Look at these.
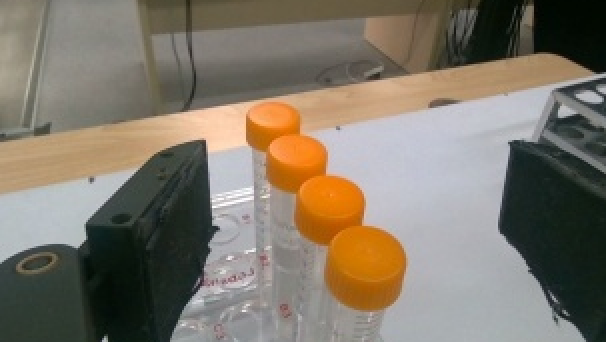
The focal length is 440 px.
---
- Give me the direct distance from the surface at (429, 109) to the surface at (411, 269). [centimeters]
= 20.2
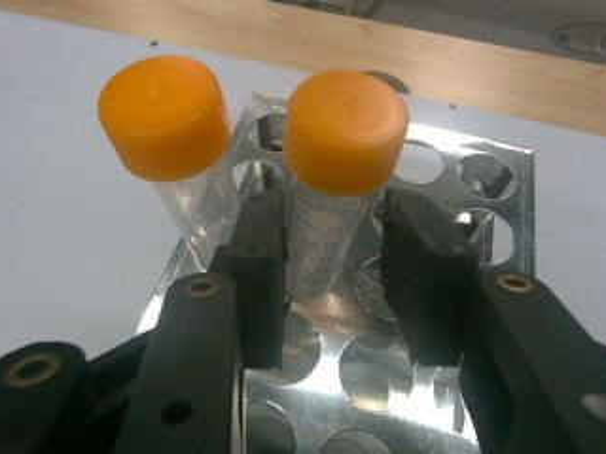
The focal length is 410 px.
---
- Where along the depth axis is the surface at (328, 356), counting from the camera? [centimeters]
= 10.3
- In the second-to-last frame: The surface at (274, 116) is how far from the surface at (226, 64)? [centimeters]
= 196.4
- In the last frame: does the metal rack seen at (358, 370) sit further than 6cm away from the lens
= Yes.
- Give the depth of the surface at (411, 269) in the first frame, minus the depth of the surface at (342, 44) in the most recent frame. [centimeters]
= -5.1
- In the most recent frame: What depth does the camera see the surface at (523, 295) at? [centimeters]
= 6.7
